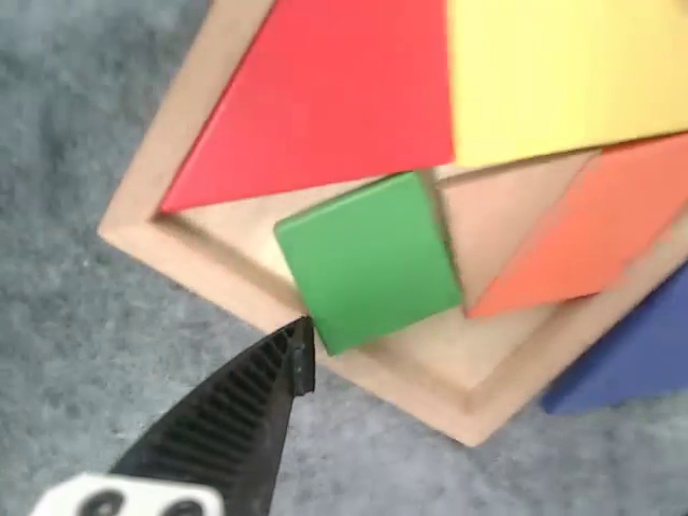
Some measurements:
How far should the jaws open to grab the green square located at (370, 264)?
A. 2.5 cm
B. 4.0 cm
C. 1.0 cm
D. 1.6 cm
B

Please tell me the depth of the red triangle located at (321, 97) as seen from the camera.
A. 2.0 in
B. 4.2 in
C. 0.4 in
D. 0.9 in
B

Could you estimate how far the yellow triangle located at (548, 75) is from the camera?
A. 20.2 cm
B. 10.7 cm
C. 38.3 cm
B

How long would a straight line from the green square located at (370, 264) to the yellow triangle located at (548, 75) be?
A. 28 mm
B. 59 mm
B

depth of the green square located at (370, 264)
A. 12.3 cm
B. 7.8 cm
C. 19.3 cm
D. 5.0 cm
A

